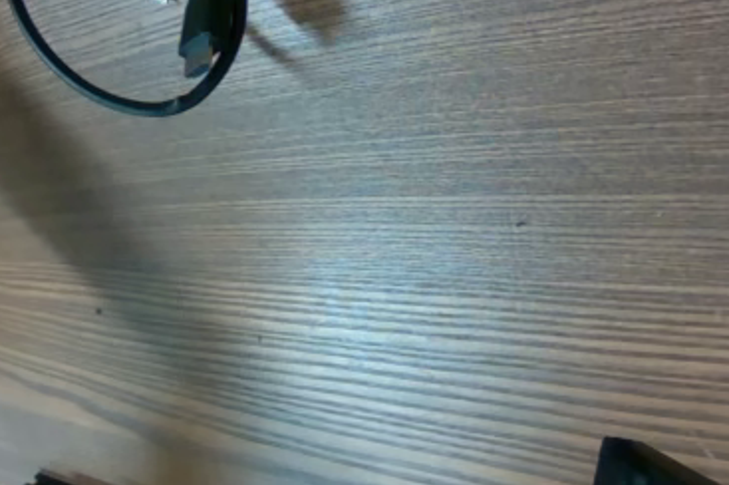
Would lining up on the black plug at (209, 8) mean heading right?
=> Nope.
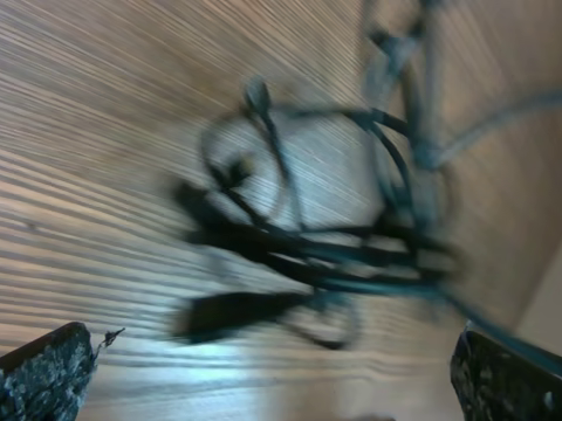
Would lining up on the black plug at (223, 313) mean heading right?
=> Nope.
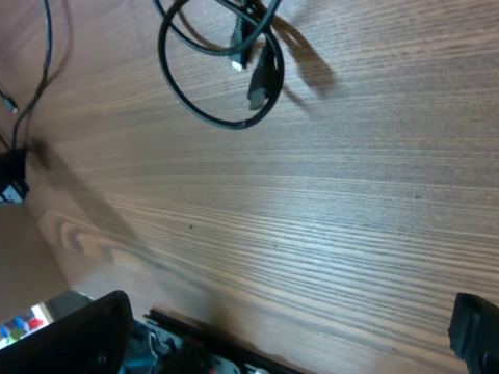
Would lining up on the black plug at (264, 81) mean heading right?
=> Nope.
